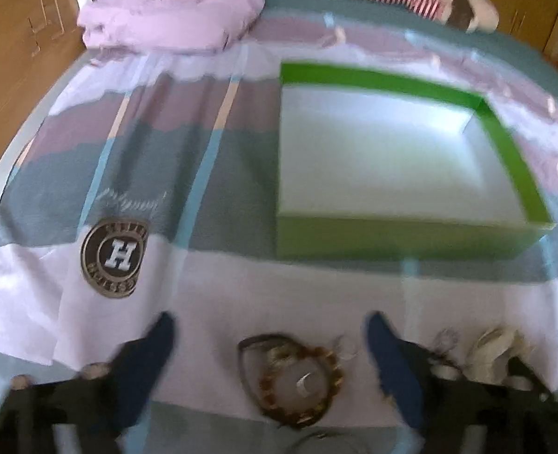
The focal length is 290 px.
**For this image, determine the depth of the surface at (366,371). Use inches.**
7.7 in

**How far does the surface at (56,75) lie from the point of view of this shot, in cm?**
37.5 cm

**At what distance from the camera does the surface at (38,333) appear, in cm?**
18.9 cm

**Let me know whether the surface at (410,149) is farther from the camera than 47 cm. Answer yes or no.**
No

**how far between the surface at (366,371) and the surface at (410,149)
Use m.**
0.252 m

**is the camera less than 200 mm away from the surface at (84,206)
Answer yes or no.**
No

